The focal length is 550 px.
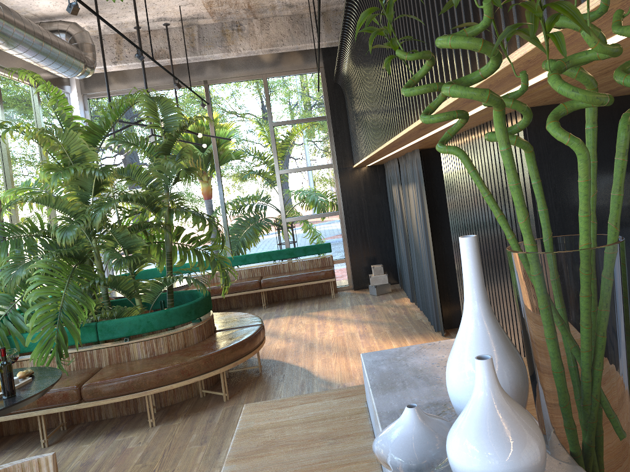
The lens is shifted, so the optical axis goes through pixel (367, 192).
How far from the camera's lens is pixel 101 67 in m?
8.10

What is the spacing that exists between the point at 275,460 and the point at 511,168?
0.99 m

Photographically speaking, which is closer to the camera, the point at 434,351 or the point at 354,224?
the point at 434,351

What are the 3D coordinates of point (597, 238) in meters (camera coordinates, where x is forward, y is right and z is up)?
(1.03, 0.44, -0.09)

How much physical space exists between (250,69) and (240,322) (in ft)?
15.8

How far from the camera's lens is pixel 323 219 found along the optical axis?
9.27 m

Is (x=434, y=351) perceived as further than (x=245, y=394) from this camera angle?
No

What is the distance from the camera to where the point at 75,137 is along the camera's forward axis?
523cm

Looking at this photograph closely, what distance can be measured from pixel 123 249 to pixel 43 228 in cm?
83

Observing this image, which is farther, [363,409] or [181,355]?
[181,355]

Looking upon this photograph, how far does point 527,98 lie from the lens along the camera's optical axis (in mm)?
2613

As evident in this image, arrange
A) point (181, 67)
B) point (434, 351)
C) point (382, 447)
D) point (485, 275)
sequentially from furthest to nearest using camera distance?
point (181, 67) → point (485, 275) → point (434, 351) → point (382, 447)

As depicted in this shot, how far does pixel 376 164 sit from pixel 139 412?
517 centimetres

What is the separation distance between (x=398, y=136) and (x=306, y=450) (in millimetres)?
2742

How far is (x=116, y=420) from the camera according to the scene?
4.68 meters

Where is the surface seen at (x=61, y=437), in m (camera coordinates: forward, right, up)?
(4.48, -2.50, -2.01)

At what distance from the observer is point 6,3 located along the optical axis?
6525 mm

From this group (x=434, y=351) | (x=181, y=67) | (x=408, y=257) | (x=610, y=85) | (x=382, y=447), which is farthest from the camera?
(x=181, y=67)

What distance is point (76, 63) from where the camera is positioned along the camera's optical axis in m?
6.50

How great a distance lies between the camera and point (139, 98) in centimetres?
549

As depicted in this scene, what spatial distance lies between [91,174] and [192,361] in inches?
79.5

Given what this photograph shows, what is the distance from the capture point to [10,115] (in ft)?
22.9

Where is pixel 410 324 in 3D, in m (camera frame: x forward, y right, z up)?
(6.52, 0.52, -1.58)
